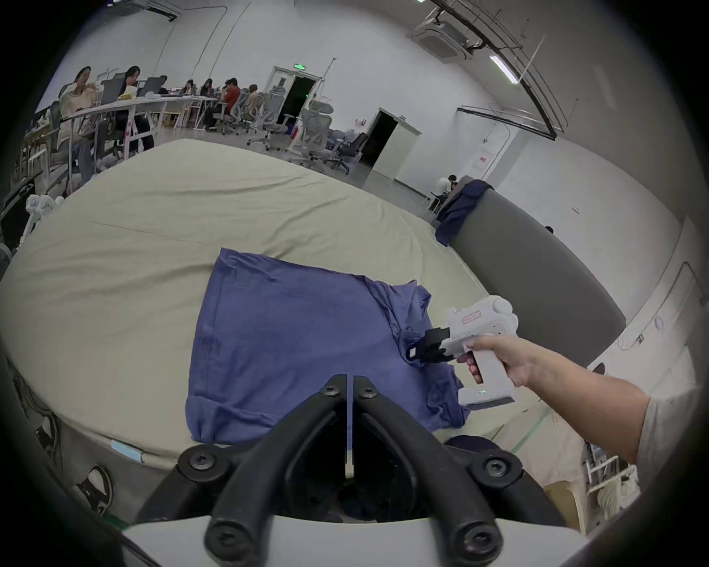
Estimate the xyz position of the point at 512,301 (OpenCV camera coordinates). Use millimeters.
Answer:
(827, 90, 902)

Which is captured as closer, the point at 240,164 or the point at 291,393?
the point at 291,393

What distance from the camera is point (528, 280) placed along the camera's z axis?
0.834m

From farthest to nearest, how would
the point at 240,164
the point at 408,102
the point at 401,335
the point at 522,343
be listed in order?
the point at 408,102 > the point at 240,164 > the point at 401,335 > the point at 522,343

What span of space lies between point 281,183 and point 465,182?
1.281 meters

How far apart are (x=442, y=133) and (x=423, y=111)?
3.684 ft

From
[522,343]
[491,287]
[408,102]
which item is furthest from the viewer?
[408,102]

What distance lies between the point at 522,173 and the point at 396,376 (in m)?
8.703

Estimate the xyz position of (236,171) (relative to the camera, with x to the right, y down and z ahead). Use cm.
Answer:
(-50.6, -48.7, 72.6)

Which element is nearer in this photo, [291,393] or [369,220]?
[291,393]

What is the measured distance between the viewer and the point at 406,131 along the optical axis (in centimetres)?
578.5

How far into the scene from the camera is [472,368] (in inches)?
12.12

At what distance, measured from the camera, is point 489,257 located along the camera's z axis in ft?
3.538

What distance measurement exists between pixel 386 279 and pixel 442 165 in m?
8.240

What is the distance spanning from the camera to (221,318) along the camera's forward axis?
0.303 metres

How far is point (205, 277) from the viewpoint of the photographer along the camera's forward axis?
1.105ft

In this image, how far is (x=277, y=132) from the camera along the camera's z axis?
3.125 m

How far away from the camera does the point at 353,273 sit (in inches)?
22.49

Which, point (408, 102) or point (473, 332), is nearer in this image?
point (473, 332)

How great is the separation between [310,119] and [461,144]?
678.6 cm

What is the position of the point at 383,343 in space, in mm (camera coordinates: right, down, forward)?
(62, 125, 435)

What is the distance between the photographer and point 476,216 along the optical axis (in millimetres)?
1196
